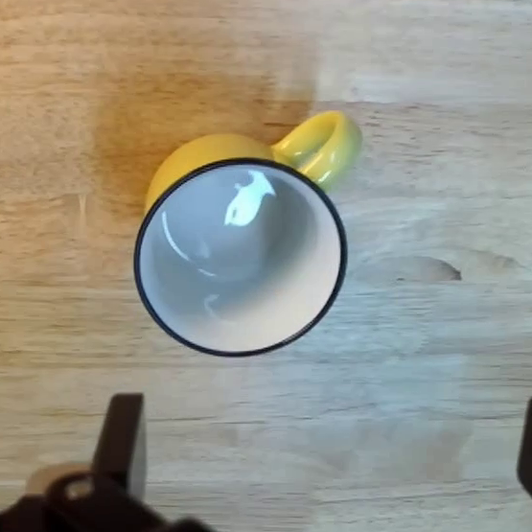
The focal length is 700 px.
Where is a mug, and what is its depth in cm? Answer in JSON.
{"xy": [242, 238], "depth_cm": 39.5}
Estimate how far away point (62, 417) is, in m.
0.448
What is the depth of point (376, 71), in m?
0.365
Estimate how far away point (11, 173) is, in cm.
37.5
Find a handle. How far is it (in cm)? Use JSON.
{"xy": [319, 149], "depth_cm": 32.8}
